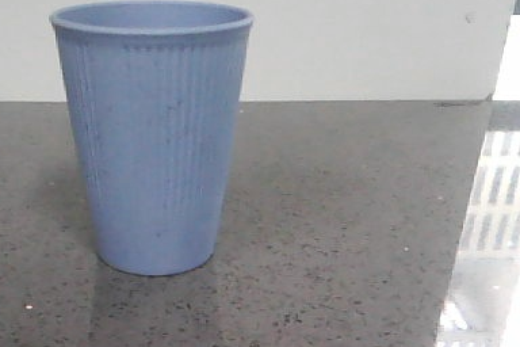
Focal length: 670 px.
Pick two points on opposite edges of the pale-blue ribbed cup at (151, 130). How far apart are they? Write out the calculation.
True size: about 12.4 cm
Edge pixels: (151, 0), (151, 275)
Size in the image = 275 - 0 = 275 px
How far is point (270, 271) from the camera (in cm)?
30.2
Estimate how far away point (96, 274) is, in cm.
29.9
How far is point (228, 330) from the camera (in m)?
0.26
